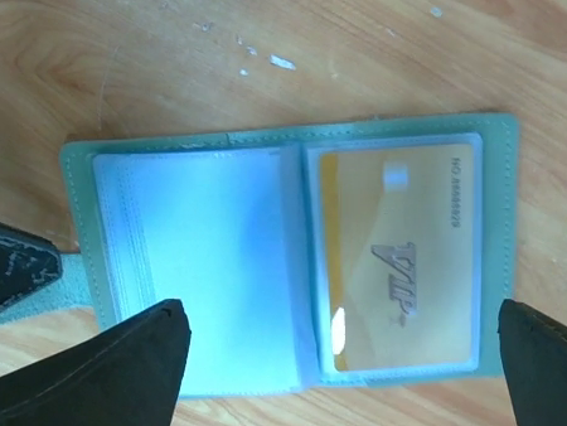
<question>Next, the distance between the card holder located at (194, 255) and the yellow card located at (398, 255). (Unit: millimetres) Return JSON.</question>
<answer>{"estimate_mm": 73}</answer>
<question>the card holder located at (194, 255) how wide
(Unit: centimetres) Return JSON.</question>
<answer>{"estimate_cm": 9.9}</answer>
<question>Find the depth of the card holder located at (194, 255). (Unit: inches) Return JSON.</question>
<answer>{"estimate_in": 7.6}</answer>
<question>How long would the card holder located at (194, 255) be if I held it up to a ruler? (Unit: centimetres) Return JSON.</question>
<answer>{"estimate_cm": 15.8}</answer>
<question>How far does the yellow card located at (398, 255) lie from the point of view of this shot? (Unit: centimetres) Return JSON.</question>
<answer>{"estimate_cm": 19.8}</answer>
